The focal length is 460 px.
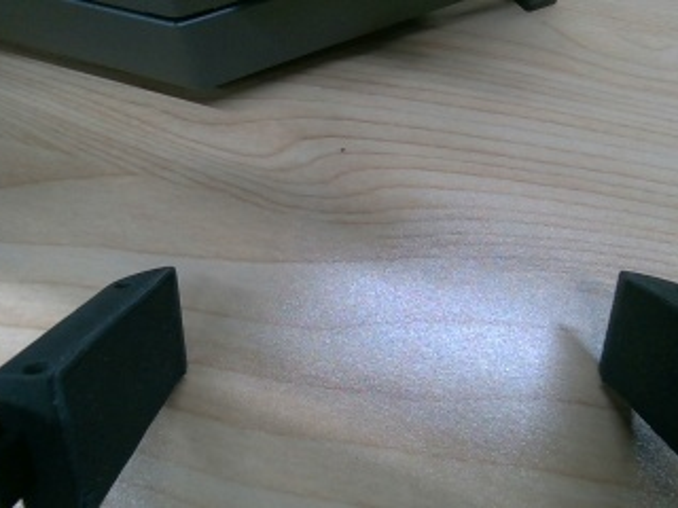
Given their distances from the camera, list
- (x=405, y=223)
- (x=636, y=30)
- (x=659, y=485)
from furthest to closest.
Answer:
1. (x=636, y=30)
2. (x=405, y=223)
3. (x=659, y=485)

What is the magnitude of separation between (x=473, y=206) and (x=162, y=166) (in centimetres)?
5.8

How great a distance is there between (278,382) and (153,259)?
0.098 ft

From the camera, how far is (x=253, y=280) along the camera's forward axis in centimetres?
7.5

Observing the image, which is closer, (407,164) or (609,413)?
(609,413)

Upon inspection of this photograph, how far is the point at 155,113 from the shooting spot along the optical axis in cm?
9.3

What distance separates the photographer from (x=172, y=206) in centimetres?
8.2

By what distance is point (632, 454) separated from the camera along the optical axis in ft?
0.203

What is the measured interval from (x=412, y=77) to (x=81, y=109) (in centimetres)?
6.9

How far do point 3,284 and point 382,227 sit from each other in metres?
0.062

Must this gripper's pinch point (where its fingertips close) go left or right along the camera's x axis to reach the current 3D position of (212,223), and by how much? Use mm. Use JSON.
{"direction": "left", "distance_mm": 33}

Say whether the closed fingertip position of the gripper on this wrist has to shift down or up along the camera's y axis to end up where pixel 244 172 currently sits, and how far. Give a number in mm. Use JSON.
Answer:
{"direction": "up", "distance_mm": 22}

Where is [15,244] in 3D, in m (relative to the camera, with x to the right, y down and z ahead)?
(-0.054, -0.002, 0.078)

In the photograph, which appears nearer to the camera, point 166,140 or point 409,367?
point 409,367

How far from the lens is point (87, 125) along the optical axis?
0.091m

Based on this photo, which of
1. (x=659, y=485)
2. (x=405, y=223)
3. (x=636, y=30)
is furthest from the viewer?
(x=636, y=30)

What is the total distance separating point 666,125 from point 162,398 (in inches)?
4.14

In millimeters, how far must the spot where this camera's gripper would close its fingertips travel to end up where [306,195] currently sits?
38

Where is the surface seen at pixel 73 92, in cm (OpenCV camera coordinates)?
(-5.5, -3.4, 9.6)

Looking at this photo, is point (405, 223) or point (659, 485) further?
point (405, 223)

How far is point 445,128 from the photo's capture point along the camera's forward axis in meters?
0.092

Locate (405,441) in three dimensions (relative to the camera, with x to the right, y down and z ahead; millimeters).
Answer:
(9, 26, 63)

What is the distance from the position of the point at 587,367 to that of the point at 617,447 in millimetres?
11

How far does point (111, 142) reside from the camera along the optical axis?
0.089 metres

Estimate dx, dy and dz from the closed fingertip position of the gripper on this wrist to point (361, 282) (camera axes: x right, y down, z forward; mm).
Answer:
(-8, -2, -38)

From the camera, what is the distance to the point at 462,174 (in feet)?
0.281

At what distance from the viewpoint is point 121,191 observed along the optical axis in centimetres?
8.3
